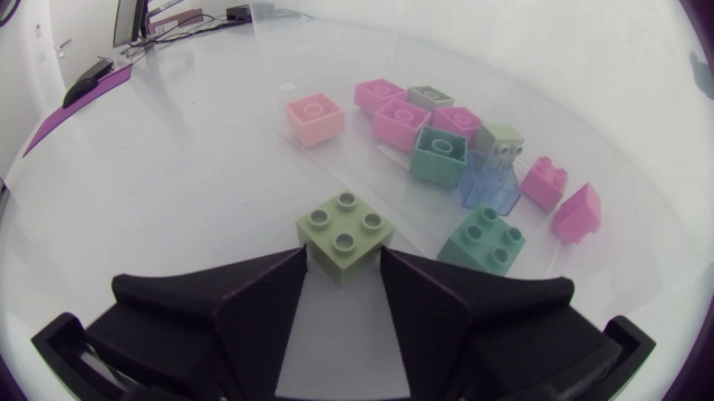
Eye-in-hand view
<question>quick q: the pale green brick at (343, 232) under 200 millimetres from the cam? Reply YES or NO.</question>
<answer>YES</answer>
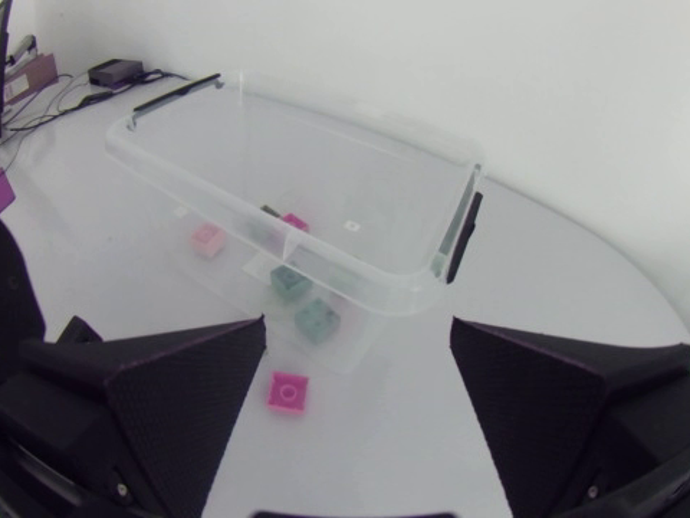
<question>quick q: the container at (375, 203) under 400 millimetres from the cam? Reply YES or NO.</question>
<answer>YES</answer>
